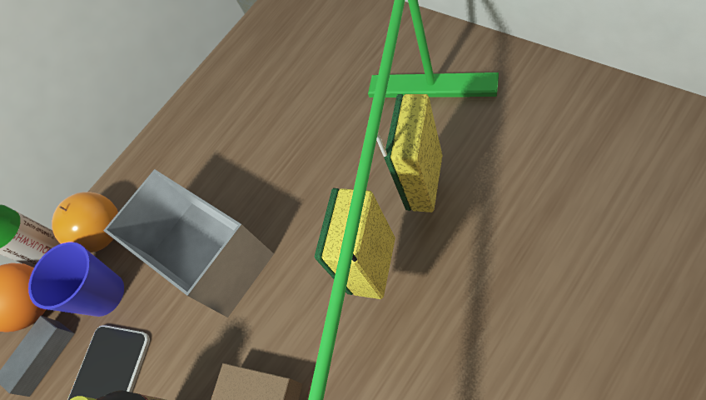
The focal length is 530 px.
> Does the sponge near (366, 246) appear closer to the camera than the block near (34, 357) in this picture?
Yes.
> Camera distance of the spot at pixel (103, 372) (cm)? Just the number.
60.4
> camera distance: the spot at pixel (420, 17) less than the spot at pixel (405, 63)?
Yes.
> Can you tell how far the bin near (190, 243) is from the camera (cm)? Just the number.
65.8
